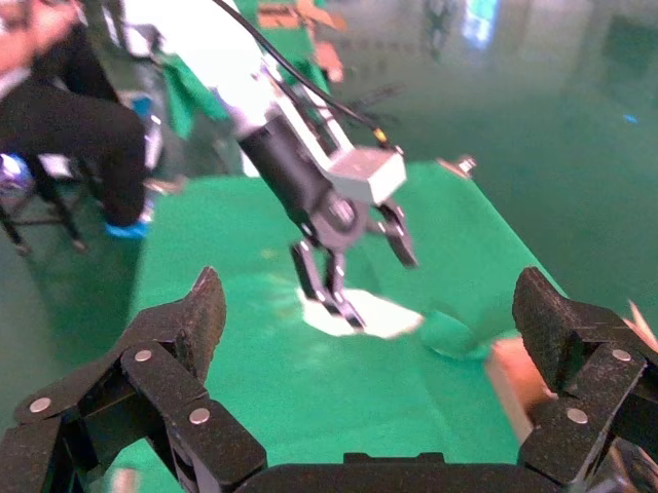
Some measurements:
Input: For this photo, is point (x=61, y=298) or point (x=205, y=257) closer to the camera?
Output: point (x=205, y=257)
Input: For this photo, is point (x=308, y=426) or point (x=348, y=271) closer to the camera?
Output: point (x=308, y=426)
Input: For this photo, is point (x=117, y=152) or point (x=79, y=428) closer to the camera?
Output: point (x=79, y=428)
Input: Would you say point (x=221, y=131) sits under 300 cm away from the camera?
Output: Yes
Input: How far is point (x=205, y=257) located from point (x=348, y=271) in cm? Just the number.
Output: 20.7
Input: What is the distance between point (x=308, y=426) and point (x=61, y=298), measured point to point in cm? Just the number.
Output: 136.9
